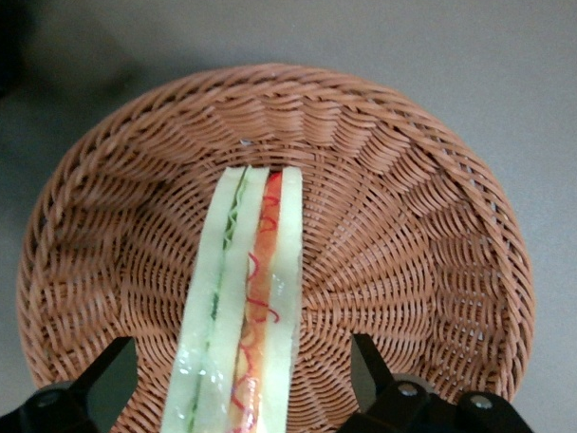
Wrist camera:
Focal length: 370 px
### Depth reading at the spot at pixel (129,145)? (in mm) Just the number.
196

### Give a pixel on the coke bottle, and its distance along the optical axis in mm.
not found

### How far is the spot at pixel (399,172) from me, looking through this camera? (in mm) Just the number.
214

